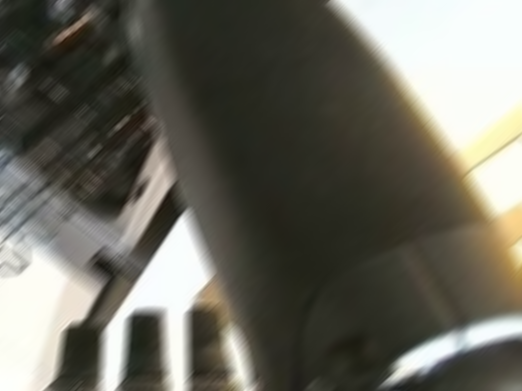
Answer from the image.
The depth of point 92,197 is 47.9 centimetres.
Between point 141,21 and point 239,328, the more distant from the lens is point 141,21.
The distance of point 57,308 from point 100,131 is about 26.8 centimetres.
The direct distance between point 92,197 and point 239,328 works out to 44.9 centimetres.
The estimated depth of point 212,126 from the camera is 6.9 centimetres.
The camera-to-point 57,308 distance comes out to 61.8 centimetres.
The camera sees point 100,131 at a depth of 50.1 centimetres.
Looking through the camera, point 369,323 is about 5.1 centimetres away.
